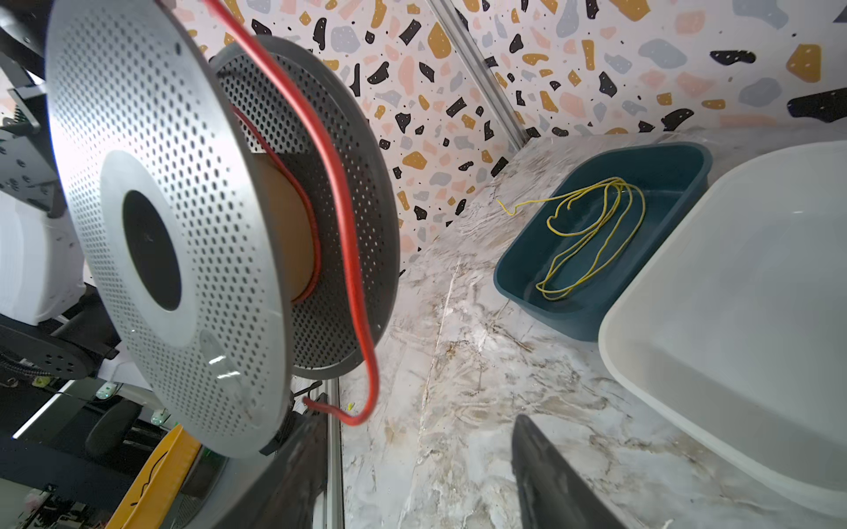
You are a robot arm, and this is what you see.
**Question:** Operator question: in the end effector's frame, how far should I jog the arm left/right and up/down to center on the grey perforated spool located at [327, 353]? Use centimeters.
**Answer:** 5 centimeters left, then 5 centimeters down

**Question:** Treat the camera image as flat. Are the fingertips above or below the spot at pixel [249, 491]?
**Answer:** above

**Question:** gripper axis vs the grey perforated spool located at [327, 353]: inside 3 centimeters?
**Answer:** no

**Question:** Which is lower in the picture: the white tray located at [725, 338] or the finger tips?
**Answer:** the finger tips

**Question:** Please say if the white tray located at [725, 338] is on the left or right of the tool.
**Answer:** right

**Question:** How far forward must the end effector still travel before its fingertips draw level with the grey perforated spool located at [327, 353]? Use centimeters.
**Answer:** 8 centimeters

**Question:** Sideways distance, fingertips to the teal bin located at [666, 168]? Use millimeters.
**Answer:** 305 millimeters right

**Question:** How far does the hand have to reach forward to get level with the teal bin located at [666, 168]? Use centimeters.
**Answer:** 30 centimeters

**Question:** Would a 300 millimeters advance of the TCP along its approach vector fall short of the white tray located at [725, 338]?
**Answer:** no

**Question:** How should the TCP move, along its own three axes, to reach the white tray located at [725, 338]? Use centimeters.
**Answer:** 26 centimeters right, then 8 centimeters down, then 13 centimeters forward

